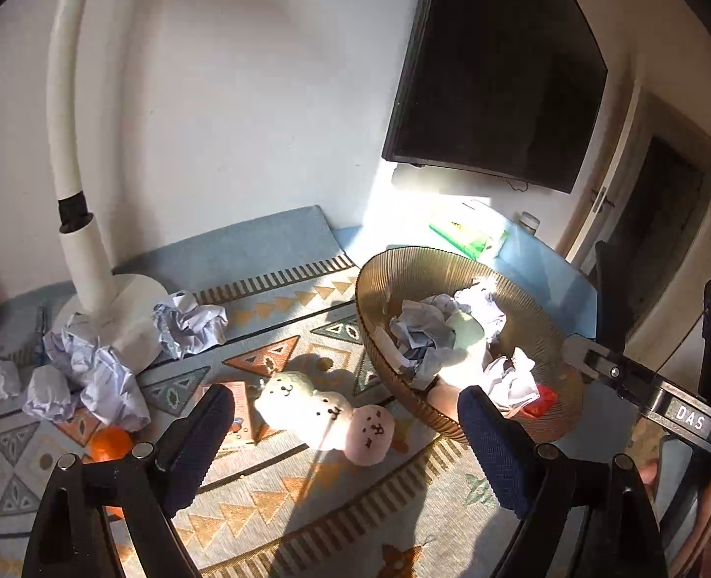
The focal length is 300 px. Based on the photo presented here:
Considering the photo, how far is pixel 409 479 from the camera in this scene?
214mm

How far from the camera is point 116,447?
14.5 cm

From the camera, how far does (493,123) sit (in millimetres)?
407

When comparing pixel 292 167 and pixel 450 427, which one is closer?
pixel 450 427

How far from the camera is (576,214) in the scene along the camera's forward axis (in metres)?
1.461

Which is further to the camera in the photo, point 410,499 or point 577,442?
point 577,442

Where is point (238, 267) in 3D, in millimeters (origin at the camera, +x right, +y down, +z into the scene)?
(-150, -28, 371)

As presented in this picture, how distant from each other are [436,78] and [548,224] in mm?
1245

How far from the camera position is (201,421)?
78 millimetres

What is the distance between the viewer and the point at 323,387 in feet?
0.887

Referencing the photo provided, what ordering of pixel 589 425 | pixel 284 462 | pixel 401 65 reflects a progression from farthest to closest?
pixel 401 65
pixel 589 425
pixel 284 462

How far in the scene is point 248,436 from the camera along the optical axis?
19.8 centimetres

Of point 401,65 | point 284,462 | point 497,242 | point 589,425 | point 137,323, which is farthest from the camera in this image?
point 497,242

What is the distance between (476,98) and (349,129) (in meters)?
0.196

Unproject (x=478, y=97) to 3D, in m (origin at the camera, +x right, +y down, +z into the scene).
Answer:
(0.183, -0.282, 0.354)

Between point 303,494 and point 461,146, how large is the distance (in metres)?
0.467

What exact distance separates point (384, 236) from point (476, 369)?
1.083 feet

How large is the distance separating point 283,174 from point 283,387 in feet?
0.951

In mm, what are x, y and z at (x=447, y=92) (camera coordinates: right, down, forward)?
(120, -254, 320)

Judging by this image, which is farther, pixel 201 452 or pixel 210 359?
pixel 210 359

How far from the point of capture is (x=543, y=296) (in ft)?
1.694

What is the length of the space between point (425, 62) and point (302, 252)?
0.997 ft

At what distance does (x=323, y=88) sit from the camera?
1.105ft
